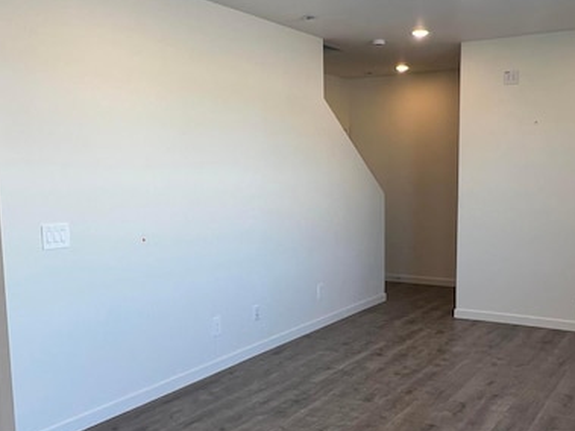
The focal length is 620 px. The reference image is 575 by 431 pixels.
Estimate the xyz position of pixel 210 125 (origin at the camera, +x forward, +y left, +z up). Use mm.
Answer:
(4604, 561, 653)

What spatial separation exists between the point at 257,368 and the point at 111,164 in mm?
1936

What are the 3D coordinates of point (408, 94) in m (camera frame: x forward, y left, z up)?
(8.13, -1.59, 1.56)

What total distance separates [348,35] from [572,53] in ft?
6.61

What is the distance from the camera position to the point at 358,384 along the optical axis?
4343mm

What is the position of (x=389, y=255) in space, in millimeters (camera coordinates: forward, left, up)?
(8488, -1411, -562)

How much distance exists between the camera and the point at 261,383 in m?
4.41

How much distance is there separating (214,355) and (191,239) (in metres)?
0.93

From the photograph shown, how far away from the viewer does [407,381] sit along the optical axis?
14.3ft

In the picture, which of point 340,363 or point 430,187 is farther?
point 430,187

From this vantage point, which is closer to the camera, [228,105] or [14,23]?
[14,23]

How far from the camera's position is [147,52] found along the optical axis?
410 cm

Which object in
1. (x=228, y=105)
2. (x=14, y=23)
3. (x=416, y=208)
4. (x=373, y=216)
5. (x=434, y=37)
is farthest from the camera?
(x=416, y=208)

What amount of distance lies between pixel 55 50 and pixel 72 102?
0.28 metres

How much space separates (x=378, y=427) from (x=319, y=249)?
2516 millimetres

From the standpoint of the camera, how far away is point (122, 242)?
12.9 ft

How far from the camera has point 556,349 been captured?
16.6 feet

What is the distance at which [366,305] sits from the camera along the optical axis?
6759mm

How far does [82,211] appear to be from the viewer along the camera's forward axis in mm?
3687

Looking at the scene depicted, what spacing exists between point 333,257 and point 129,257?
2629 millimetres

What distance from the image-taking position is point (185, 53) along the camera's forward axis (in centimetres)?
441

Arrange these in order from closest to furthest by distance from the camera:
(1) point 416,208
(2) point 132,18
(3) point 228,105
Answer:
(2) point 132,18, (3) point 228,105, (1) point 416,208

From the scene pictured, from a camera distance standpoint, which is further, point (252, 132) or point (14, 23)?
point (252, 132)
